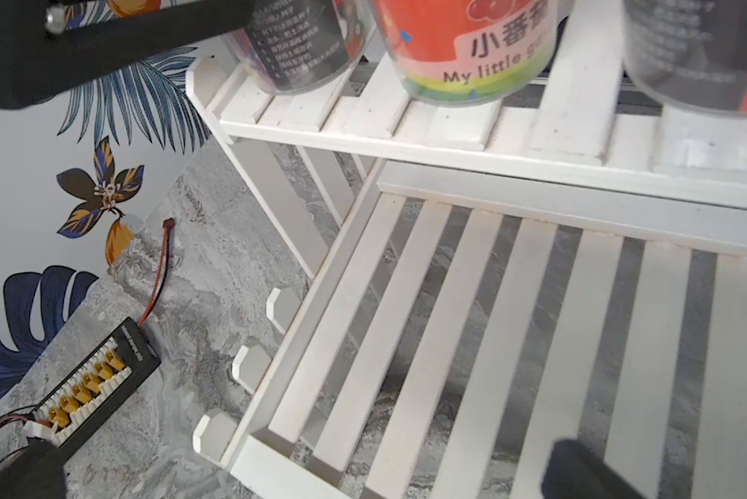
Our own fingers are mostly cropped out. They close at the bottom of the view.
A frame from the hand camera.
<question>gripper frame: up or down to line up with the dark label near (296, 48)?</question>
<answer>up</answer>
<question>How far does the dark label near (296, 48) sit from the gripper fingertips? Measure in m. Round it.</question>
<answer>0.14</answer>
